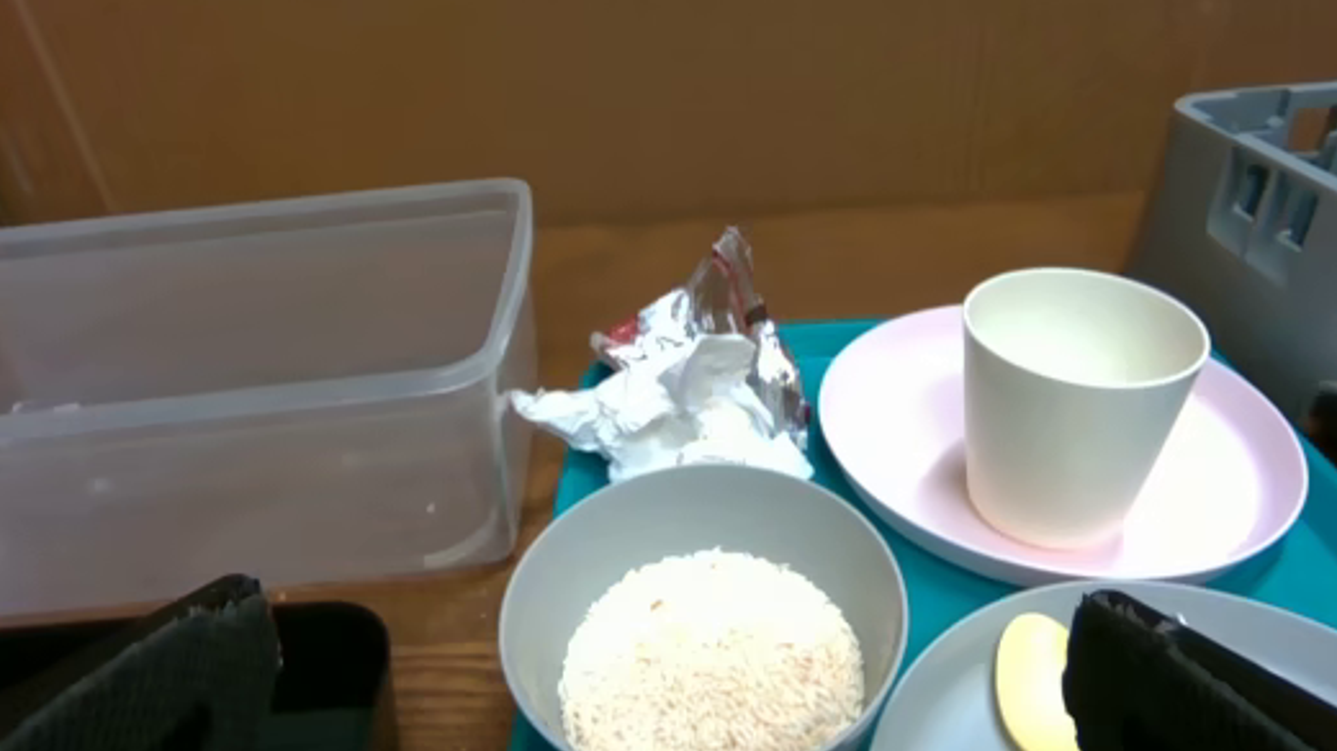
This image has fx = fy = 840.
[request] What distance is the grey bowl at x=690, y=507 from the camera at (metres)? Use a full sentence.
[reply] In camera coordinates, the grey bowl at x=690, y=507 has a depth of 0.302 metres.
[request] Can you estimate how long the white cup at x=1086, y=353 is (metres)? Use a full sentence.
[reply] Tip to tip, the white cup at x=1086, y=353 measures about 0.099 metres.
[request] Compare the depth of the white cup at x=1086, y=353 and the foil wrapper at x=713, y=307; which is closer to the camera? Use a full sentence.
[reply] Comparing how far the white cup at x=1086, y=353 and the foil wrapper at x=713, y=307 are from the camera, the nearer is the white cup.
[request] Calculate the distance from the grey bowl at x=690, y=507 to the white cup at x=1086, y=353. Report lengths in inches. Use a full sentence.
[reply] Between the grey bowl at x=690, y=507 and the white cup at x=1086, y=353, the distance is 6.4 inches.
